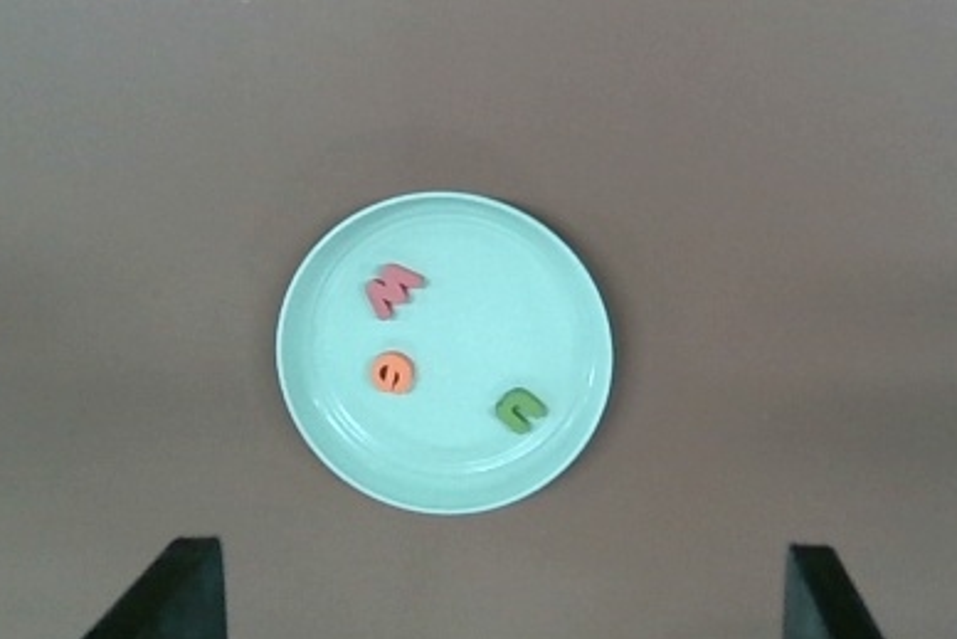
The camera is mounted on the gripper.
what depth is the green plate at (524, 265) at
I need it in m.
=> Somewhere near 0.572 m.
